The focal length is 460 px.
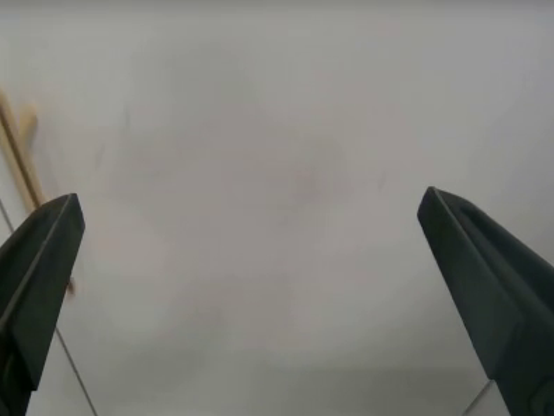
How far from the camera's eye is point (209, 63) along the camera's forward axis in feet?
0.74

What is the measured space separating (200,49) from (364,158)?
0.11m

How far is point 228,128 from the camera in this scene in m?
0.24

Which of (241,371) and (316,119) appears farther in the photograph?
(241,371)

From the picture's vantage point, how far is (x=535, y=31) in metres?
0.23

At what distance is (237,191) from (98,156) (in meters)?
0.08

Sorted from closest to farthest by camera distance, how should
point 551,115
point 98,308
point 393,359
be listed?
point 551,115 < point 98,308 < point 393,359

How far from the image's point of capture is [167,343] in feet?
1.28

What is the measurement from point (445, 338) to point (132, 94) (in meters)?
0.33

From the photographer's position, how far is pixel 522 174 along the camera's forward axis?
0.28m

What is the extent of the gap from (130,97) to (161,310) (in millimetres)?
186

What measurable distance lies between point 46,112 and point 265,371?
0.31m

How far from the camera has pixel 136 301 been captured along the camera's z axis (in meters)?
0.34

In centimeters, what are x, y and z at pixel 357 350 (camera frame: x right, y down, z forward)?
(7.1, 12.8, 41.6)

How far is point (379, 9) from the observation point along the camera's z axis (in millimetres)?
218

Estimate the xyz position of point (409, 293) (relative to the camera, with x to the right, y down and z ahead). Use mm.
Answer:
(99, 65, 358)

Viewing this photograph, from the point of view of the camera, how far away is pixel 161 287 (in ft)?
1.09

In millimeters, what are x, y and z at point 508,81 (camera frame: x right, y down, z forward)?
(115, -63, 247)

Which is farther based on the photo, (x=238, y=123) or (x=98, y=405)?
(x=98, y=405)

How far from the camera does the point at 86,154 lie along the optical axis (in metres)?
0.24

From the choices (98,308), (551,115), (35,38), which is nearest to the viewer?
(35,38)

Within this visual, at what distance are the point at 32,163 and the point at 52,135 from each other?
2.3 cm
